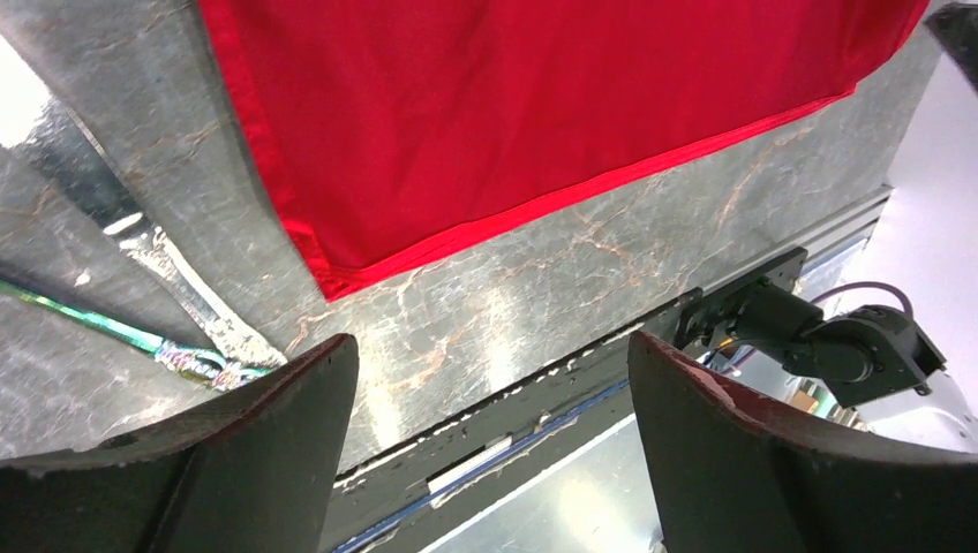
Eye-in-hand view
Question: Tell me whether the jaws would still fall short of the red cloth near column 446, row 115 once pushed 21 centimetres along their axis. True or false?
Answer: false

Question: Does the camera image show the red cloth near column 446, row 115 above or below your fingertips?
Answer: above

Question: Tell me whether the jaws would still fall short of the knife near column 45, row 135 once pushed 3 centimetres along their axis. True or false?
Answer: true

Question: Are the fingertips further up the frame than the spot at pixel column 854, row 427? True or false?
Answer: true

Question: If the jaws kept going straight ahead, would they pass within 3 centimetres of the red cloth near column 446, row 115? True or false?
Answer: true

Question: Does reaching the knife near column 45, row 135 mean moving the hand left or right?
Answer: left

